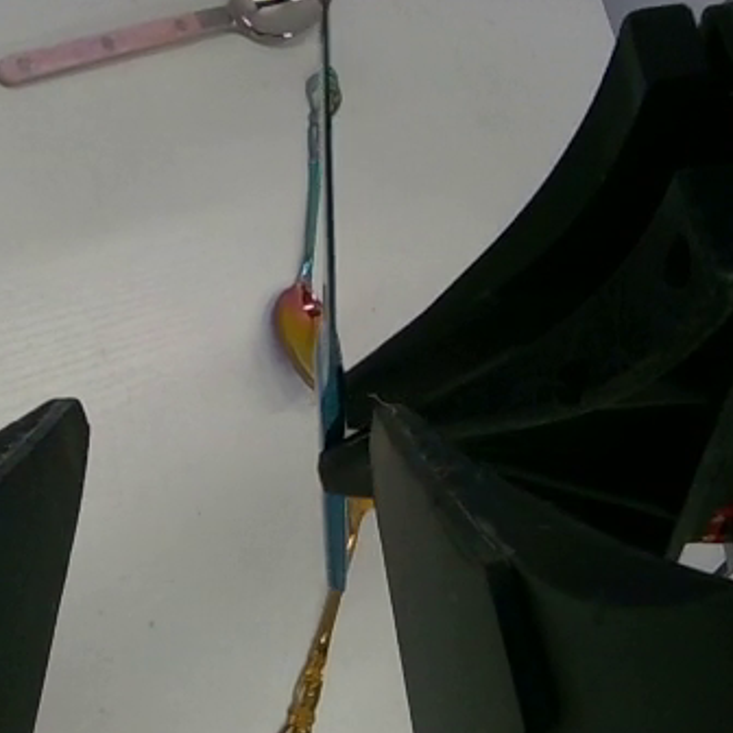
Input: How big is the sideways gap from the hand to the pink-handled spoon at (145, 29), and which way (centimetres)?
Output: 5.5 cm left
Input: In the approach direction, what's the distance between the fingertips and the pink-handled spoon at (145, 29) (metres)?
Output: roughly 0.303 m
